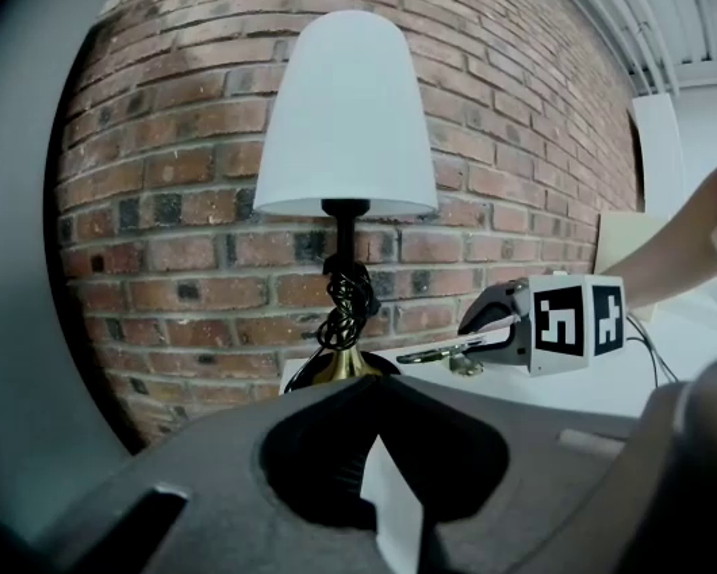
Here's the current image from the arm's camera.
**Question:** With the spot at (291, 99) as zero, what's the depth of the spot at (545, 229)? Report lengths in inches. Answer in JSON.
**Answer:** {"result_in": 10}

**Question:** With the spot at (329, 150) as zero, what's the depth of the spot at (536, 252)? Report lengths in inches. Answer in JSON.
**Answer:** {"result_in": 10}

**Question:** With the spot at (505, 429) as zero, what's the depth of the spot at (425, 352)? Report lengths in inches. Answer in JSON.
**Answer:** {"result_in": 10}

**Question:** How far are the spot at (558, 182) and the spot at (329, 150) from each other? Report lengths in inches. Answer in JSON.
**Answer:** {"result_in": 22}

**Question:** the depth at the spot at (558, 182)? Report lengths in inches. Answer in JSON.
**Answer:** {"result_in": 13}

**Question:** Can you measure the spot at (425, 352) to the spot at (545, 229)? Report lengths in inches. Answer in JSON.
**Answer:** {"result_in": 16}

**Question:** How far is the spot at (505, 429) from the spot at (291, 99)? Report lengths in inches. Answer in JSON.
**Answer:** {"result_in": 8}

